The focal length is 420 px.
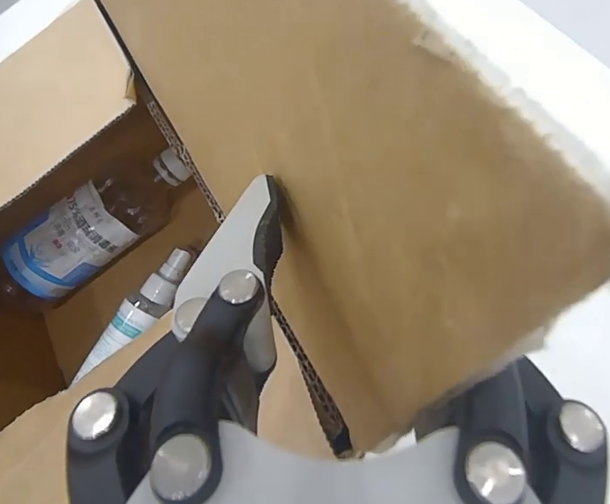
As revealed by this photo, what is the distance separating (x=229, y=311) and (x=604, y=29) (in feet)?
3.972

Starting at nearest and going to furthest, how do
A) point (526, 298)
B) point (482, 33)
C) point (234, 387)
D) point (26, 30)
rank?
point (526, 298), point (234, 387), point (482, 33), point (26, 30)

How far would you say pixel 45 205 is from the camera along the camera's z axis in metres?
0.334

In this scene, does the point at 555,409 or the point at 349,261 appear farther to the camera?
the point at 349,261

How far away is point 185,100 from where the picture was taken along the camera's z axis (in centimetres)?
17.4

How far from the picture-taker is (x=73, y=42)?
0.238m

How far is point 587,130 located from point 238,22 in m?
0.283

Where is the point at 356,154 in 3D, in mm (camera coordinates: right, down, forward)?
(10, -19, 81)

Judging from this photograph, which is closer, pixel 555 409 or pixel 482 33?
pixel 555 409

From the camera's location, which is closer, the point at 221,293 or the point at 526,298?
the point at 526,298

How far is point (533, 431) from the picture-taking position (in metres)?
0.068

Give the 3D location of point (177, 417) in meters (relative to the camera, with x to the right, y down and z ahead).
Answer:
(-0.019, 0.025, 0.068)

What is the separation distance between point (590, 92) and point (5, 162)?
15.23 inches

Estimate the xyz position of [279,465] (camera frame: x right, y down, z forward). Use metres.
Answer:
(-0.004, 0.030, 0.063)

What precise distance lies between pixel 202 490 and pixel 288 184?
75 mm

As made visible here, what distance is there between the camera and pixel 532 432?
6.8 cm

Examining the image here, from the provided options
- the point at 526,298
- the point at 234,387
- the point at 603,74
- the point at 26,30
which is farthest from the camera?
the point at 26,30

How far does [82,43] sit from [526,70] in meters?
0.316

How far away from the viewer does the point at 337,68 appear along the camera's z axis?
78mm

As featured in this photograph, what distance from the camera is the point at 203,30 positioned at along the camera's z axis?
134 millimetres

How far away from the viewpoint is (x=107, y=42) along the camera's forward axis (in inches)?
9.04

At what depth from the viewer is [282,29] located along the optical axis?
0.300ft

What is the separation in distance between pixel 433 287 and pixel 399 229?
0.012m
